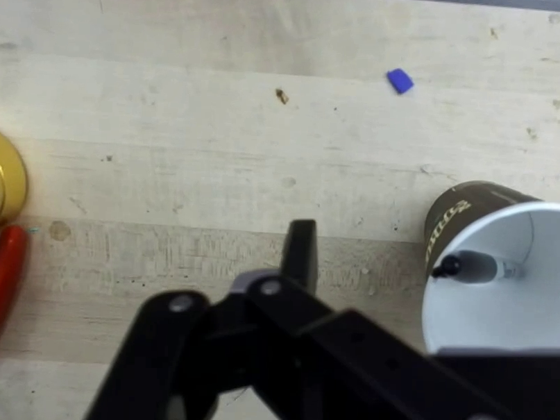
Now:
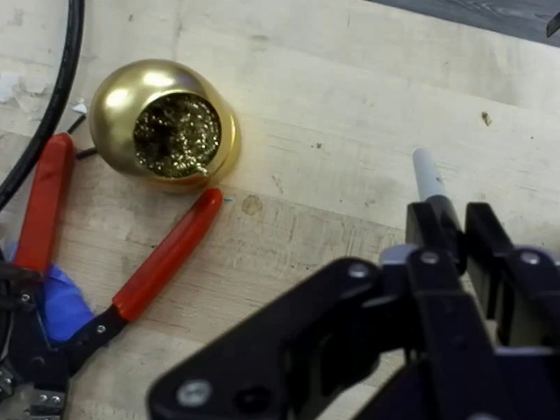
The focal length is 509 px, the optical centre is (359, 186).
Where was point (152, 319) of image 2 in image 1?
[2, 349]
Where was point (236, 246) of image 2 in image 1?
[57, 272]
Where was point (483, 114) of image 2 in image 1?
[277, 91]
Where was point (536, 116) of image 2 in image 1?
[336, 83]
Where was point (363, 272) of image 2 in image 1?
on the gripper
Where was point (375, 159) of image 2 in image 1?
[172, 162]
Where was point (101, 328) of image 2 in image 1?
out of view
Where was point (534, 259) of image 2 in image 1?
on the gripper
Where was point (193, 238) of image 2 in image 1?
[6, 279]
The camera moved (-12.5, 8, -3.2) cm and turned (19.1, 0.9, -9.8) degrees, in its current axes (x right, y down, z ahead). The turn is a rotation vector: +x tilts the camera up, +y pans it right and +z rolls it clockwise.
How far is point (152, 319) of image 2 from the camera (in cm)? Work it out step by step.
Match in image 1: (2, 349)
Lens distortion: small
With the camera's turn undone = (2, 349) rotated by (-19.1, -0.9, 9.8) degrees = (-113, 488)
Parallax in x = -113 - 152 = -265 px
Pixels from centre = -113 - 359 = -472 px
Depth = (focal length * move right - pixels from centre * move ahead) / parallax = (509 * (-12.5) - (-472) * (-3.2)) / (-265) = (-6362.5 - 1510.4) / (-265) = -7872.9 / (-265) = 29.7 cm
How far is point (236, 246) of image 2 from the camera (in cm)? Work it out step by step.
Match in image 1: (57, 272)
Lens distortion: small
With the camera's turn undone = (57, 272) rotated by (-19.1, -0.9, 9.8) degrees = (-13, 402)
Parallax in x = -13 - 236 = -249 px
Pixels from centre = -13 - 359 = -372 px
Depth = (focal length * move right - pixels from centre * move ahead) / parallax = (509 * (-12.5) - (-372) * (-3.2)) / (-249) = (-6362.5 - 1190.4) / (-249) = -7552.9 / (-249) = 30.3 cm
